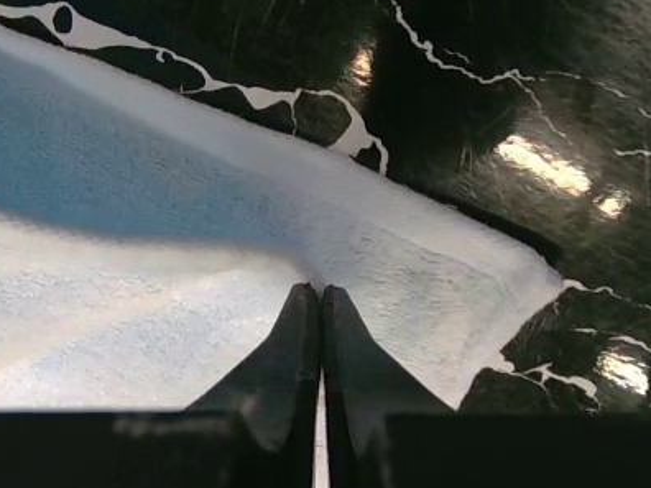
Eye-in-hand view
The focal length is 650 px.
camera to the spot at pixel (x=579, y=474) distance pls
3.3 centimeters.
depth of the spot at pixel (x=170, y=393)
18.8 centimeters.
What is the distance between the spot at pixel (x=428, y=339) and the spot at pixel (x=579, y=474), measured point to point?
13.6 centimeters.
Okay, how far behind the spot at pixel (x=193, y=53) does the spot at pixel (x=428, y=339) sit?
2.8 centimeters.
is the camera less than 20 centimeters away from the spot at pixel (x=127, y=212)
Yes.
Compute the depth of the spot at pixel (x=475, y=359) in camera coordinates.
17.5 centimeters.
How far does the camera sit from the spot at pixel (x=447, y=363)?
17.4 centimeters.
